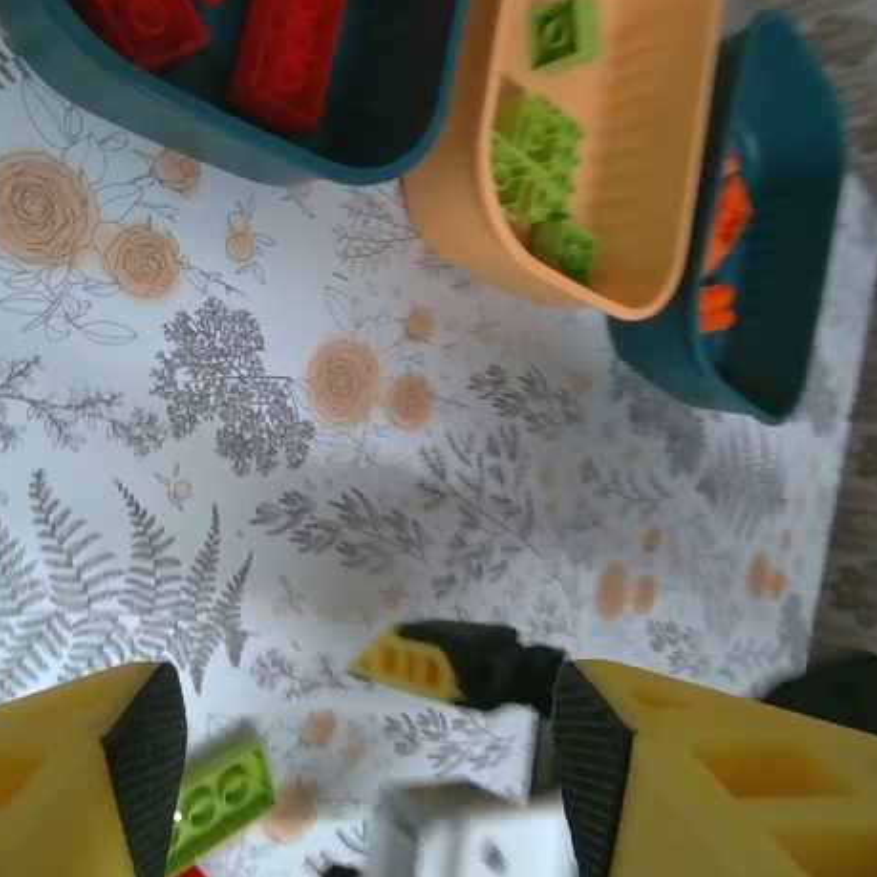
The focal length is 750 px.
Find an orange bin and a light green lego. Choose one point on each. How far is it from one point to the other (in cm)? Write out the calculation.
Orange bin: pixel (639, 102), depth ≈ 42.6 cm
Light green lego: pixel (566, 39), depth ≈ 38.9 cm
Gap in the image plane ≈ 5.5 cm
Depth gap = 42.6 − 38.9 = 3.7 cm
Distance = √(gap in the image plane² + depth gap²) = √(5.5² + 3.7²) = 6.6 cm
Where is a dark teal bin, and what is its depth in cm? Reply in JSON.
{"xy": [778, 115], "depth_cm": 53.1}
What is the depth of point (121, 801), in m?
0.07
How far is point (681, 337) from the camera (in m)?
0.42
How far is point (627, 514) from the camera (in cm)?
49.5
